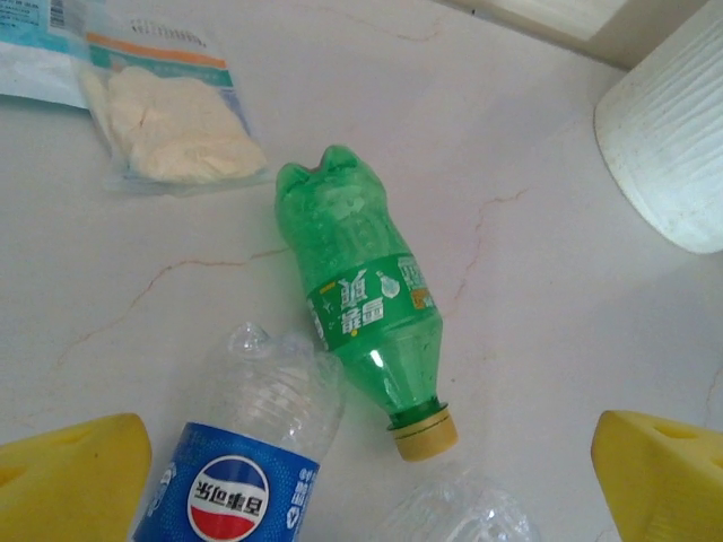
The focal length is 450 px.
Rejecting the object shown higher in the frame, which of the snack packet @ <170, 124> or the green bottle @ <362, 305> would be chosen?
the green bottle
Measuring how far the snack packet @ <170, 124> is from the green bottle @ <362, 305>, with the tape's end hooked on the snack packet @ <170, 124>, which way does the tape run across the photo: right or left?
right
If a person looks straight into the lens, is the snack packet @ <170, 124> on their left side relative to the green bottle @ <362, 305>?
no
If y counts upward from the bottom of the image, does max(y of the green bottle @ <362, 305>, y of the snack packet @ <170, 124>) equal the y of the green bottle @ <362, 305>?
no
